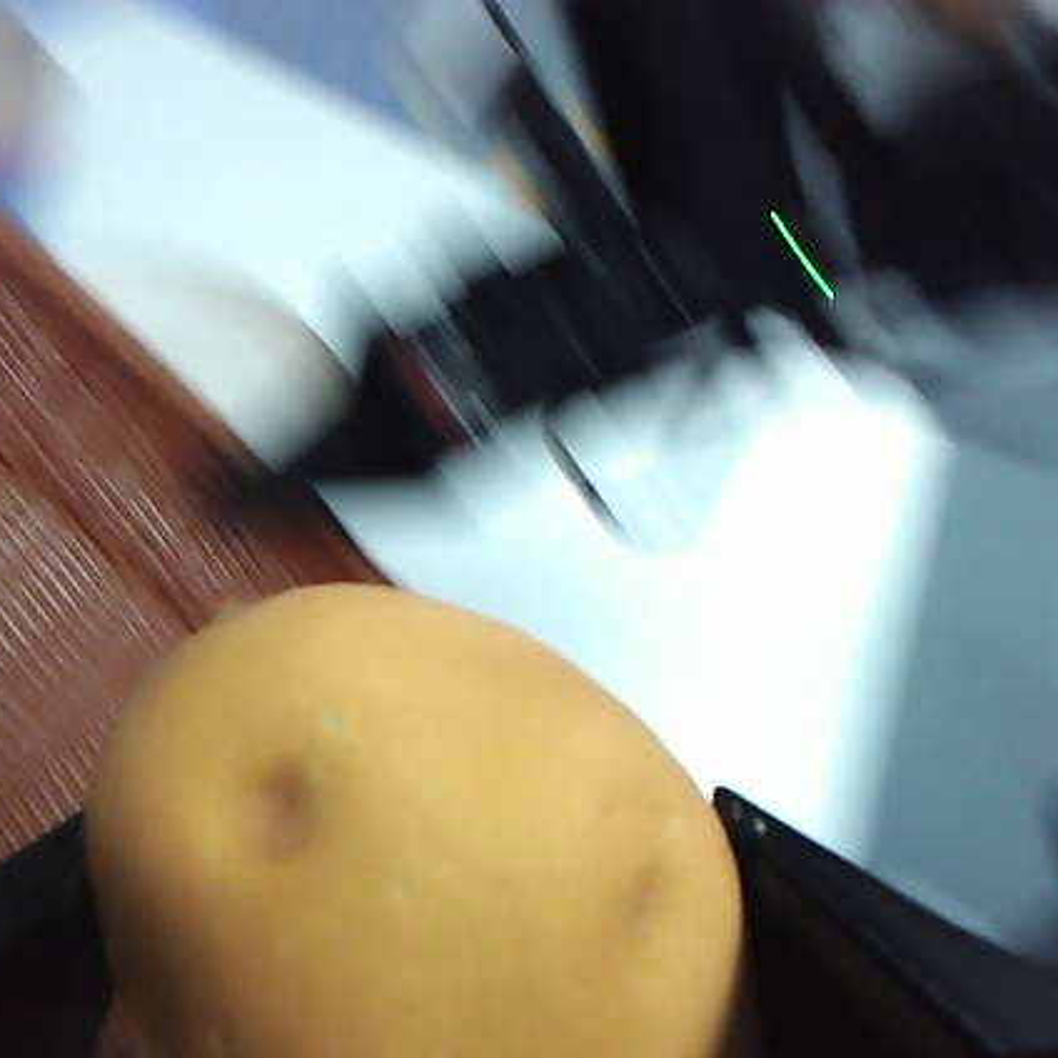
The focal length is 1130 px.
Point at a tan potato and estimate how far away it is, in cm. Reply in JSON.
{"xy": [420, 897], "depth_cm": 8.7}
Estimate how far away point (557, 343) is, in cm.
28.8
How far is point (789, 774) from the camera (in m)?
0.58
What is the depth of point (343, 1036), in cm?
8.5
